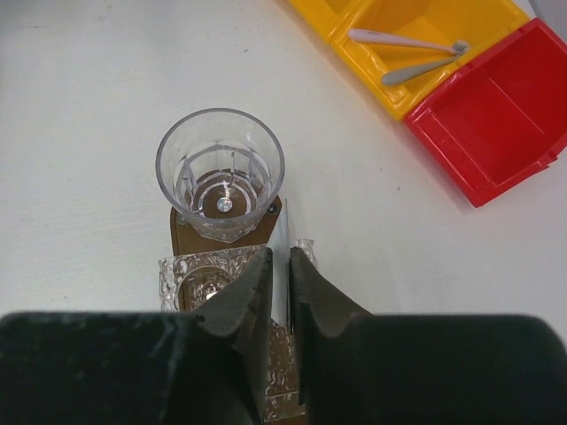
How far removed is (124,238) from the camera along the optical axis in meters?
0.31

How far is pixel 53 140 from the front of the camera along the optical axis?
0.33 m

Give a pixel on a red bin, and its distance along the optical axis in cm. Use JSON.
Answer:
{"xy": [487, 115], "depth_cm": 41.5}

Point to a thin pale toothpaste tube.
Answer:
[278, 228]

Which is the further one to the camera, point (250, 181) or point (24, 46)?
point (24, 46)

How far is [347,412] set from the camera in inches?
1.88

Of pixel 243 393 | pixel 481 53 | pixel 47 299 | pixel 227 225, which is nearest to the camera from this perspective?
pixel 243 393

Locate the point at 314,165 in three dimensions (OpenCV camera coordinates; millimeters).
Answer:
(32, -53, 368)

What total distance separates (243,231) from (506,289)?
0.921 ft

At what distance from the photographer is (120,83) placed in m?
0.36

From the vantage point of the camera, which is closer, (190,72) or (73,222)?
(73,222)

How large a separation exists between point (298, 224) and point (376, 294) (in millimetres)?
101

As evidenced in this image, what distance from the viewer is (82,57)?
0.37 m

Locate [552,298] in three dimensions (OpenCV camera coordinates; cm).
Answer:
(28.1, 8.8, 35.8)

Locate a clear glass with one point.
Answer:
(221,173)

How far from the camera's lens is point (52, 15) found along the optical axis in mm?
380

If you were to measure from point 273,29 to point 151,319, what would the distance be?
0.45 m

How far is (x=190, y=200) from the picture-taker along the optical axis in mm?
290

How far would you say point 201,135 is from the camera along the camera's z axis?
0.25m

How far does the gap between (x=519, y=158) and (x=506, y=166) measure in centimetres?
1.4
